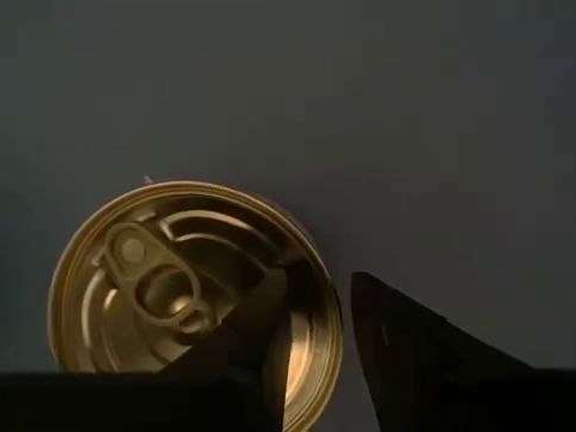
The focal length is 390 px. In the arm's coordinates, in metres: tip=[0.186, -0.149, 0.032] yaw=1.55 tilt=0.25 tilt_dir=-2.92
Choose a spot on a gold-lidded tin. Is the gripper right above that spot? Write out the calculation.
Gold-lidded tin: pixel (222, 234)
Going straight down, the gripper lands at: (324, 287)
Offset right in the image ~ -0.028 m
Offset up in the image ~ 0.015 m
Image right, in the arm's axes = (cos(yaw), sin(yaw)) = (cos(1.55), sin(1.55)) = (0.021, 1.000)
Image up, in the arm's axes = (-sin(yaw), cos(yaw)) = (-1.000, 0.021)
Move = offset right * image right + offset up * image up = -0.028 * (0.021, 1.000) + 0.015 * (-1.000, 0.021) = (-0.016, -0.028) m
New position = tip + move = (0.186, -0.149) + (-0.016, -0.028) = (0.170, -0.177) m
Length of the move = sqrt((-0.016)**2 + (-0.028)**2) = 0.032 m
Lined up (within 0.02 m)? 0.032 >= 0.02, so no
